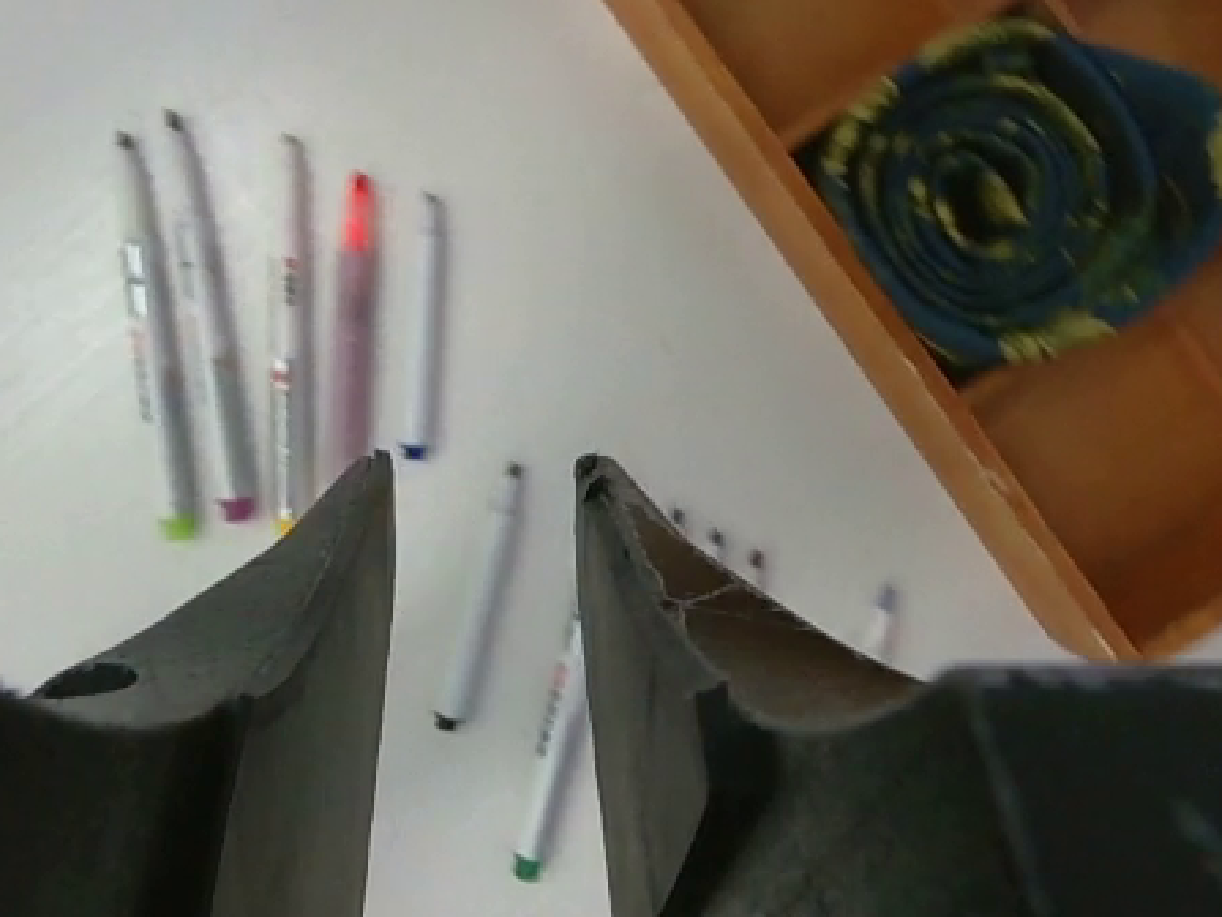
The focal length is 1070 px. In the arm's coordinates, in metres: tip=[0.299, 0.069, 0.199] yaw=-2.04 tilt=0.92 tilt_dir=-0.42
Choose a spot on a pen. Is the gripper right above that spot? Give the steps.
Pen: pixel (145, 255)
Where the gripper would land: (526, 422)
Offset right in the picture ~ -0.123 m
Offset up in the picture ~ 0.053 m
Picture right, in the arm's axes = (cos(yaw), sin(yaw)) = (cos(-2.04), sin(-2.04)) = (-0.452, -0.892)
Picture up, in the arm's axes = (-sin(yaw), cos(yaw)) = (0.892, -0.452)
Move = offset right * picture right + offset up * picture up = -0.123 * (-0.452, -0.892) + 0.053 * (0.892, -0.452) = (0.103, 0.086) m
New position = tip + move = (0.299, 0.069) + (0.103, 0.086) = (0.402, 0.155) m
Length of the move = sqrt(0.103**2 + 0.086**2) = 0.134 m
Lined up (within 0.02 m)? 0.134 >= 0.02, so no
